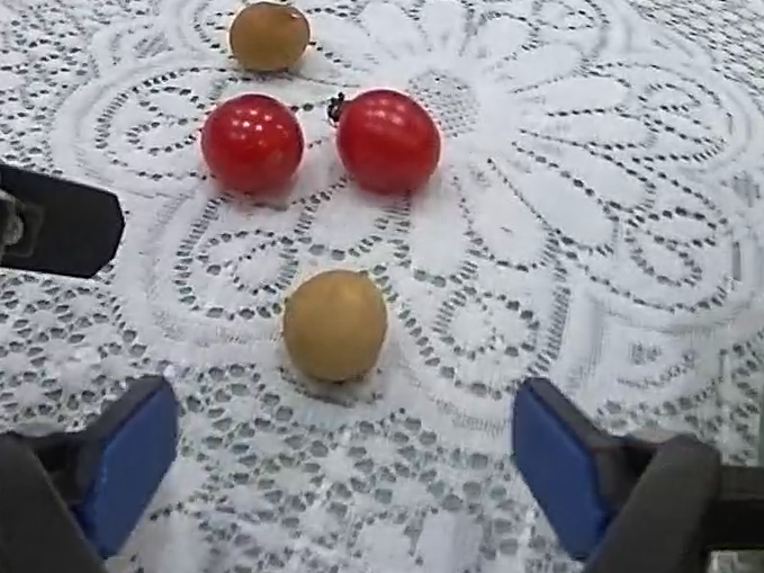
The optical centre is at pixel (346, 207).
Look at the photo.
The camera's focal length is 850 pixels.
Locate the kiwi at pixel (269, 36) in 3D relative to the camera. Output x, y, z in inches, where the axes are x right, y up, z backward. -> -1.1, 2.1, -11.4
